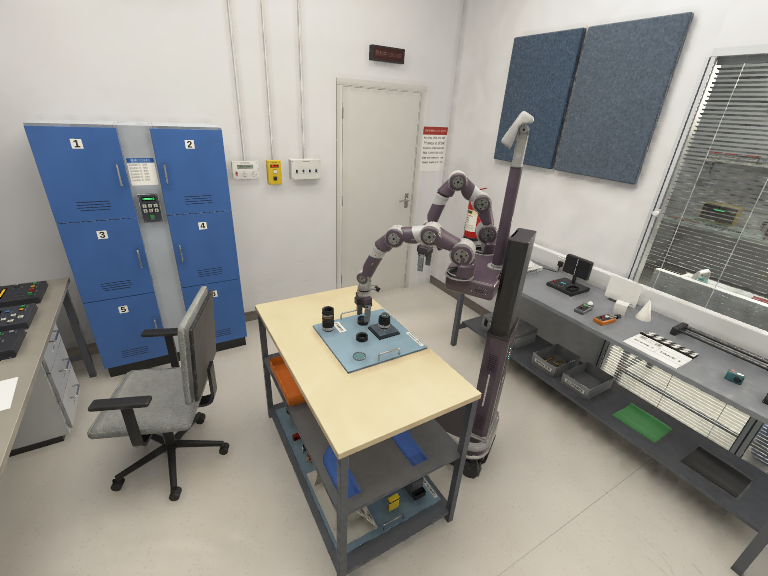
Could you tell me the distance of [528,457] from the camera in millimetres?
2257

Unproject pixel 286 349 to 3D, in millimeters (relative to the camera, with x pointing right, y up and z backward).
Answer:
(-451, -284, -1730)

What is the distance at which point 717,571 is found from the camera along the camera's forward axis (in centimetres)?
173.5

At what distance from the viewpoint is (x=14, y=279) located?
2.493m

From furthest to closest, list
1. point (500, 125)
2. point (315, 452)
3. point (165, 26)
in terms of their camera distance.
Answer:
1. point (500, 125)
2. point (165, 26)
3. point (315, 452)

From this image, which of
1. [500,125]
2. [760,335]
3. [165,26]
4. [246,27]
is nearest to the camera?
[760,335]

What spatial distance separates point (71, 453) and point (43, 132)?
1.758 m

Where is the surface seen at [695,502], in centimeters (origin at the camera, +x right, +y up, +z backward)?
(170.5, -117.4, -204.7)

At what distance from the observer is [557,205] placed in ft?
9.421

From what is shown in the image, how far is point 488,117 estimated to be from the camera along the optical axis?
3292mm

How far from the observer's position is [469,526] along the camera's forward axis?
1.861 m

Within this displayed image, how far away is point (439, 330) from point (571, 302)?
1.347 m

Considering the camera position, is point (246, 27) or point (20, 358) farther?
point (246, 27)

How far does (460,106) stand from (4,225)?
11.803 feet

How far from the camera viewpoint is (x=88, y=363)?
8.613 feet

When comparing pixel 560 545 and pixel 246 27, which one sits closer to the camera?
pixel 560 545

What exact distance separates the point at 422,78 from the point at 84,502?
3.813m

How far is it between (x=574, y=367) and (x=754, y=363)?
92.9cm

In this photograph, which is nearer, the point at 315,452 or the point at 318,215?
the point at 315,452

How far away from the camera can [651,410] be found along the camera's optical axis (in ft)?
7.788

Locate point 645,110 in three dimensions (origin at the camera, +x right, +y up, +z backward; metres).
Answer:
(1.552, 1.053, -2.220)

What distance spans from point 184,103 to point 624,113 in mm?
2884

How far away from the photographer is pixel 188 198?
2438mm
